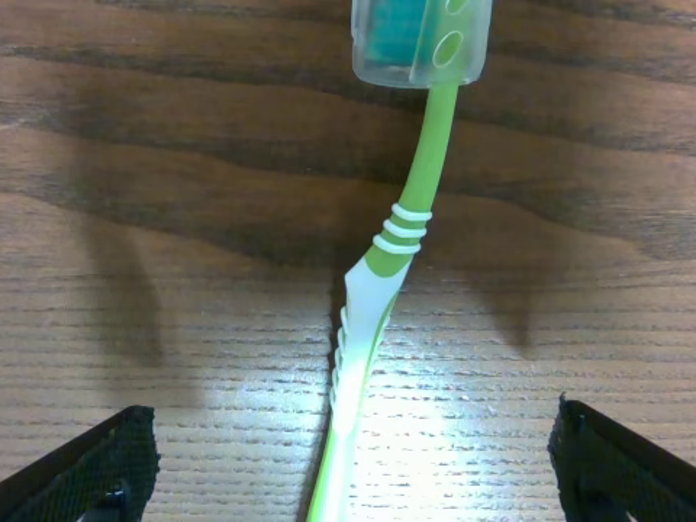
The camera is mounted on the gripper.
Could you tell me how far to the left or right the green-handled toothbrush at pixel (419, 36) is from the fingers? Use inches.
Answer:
right 0.5
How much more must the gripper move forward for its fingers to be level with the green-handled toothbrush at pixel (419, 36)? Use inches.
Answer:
0.7
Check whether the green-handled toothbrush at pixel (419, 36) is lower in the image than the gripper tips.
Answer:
no
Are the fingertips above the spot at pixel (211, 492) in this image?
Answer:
yes
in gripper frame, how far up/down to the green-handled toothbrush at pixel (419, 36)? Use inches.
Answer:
up 2.8
